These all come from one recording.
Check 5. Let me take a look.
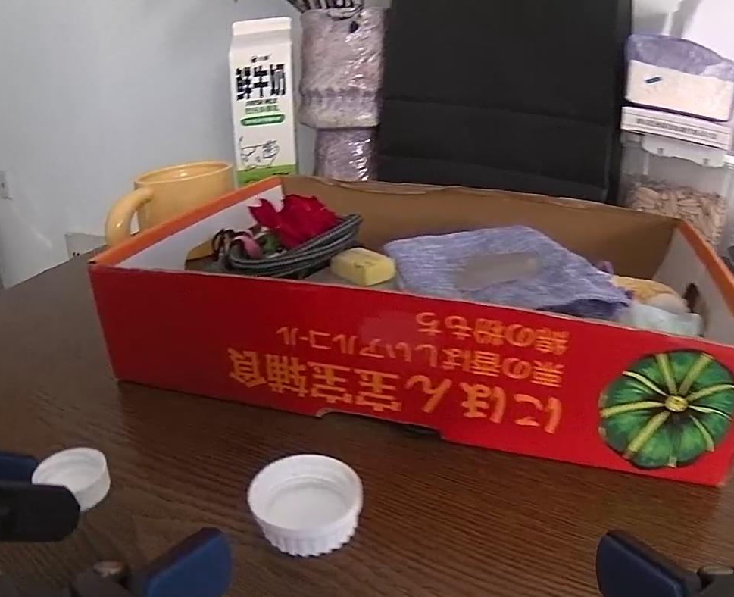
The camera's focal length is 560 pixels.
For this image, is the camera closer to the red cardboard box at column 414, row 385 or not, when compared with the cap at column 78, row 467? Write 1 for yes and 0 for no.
0
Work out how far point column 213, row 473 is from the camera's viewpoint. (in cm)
From where the picture was taken, point column 213, row 473 is about 23.0 centimetres away.
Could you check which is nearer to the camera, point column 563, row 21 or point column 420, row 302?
Of point column 563, row 21 and point column 420, row 302, the shallower in depth is point column 420, row 302.
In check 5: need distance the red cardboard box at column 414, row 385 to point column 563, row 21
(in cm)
The red cardboard box at column 414, row 385 and point column 563, row 21 sit about 42.9 centimetres from each other.
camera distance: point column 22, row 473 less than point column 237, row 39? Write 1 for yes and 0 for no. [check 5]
1
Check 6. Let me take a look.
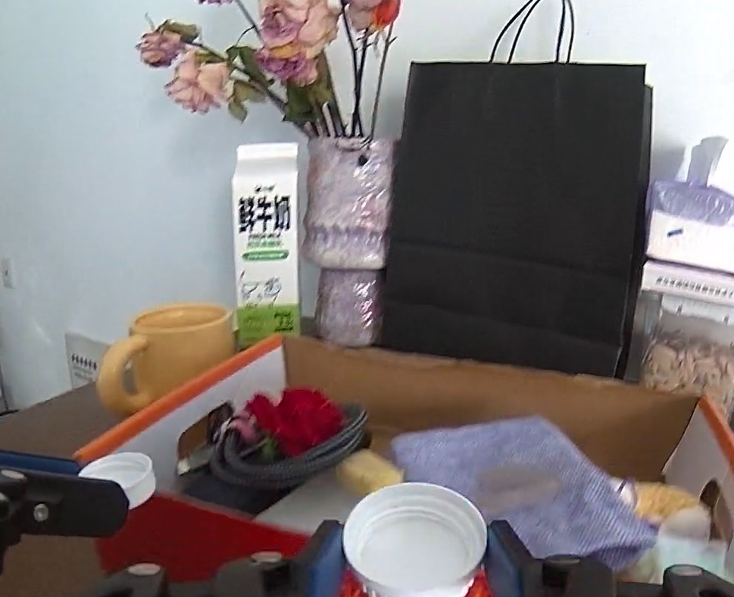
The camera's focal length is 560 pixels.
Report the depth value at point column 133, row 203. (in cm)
Along the camera's viewing axis, point column 133, row 203 is 103.5 centimetres out.
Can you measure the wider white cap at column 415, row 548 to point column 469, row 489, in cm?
Straight-line distance, the wider white cap at column 415, row 548 to point column 469, row 489: 14.2 centimetres.
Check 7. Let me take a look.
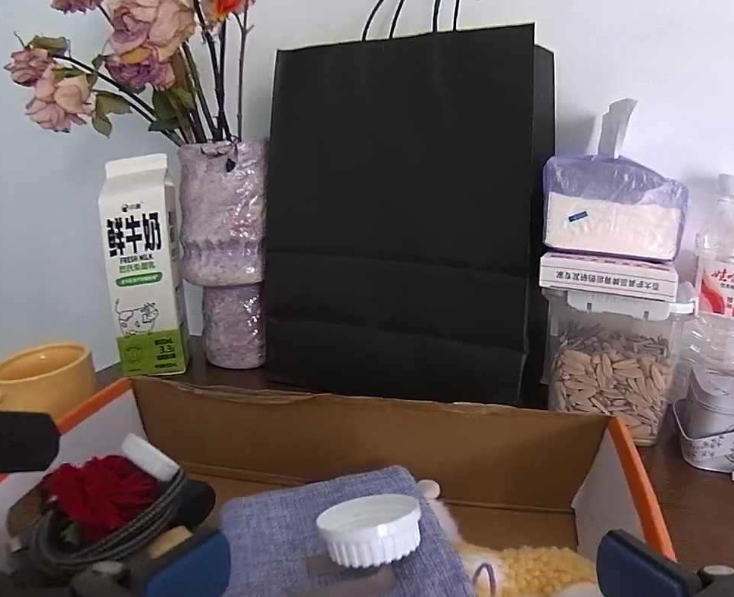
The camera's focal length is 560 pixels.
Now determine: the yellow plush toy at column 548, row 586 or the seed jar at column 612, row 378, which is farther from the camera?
Of the yellow plush toy at column 548, row 586 and the seed jar at column 612, row 378, the one sitting further away is the seed jar.
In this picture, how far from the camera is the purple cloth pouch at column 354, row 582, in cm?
Looking through the camera, the purple cloth pouch at column 354, row 582 is about 19.2 centimetres away.
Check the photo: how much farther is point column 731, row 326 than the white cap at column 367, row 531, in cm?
From the camera, point column 731, row 326 is more distant than the white cap at column 367, row 531 by 21.9 centimetres.
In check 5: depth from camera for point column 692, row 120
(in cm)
Point column 692, row 120 has a depth from the camera of 41.0 centimetres.
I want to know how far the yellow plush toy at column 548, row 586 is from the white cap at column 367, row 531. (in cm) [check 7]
Between the yellow plush toy at column 548, row 586 and the white cap at column 367, row 531, the distance is 7.6 centimetres.
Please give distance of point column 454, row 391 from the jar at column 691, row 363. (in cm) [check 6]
The distance from point column 454, row 391 to the jar at column 691, row 363 is 23.3 centimetres.
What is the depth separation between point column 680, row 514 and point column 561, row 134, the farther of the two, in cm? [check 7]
Measured from the camera, point column 561, row 134 sits behind point column 680, row 514 by 18.9 centimetres.
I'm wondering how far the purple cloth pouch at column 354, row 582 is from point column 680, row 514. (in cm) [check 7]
The distance separating point column 680, row 514 and the purple cloth pouch at column 354, row 582 is roughly 24.7 centimetres.
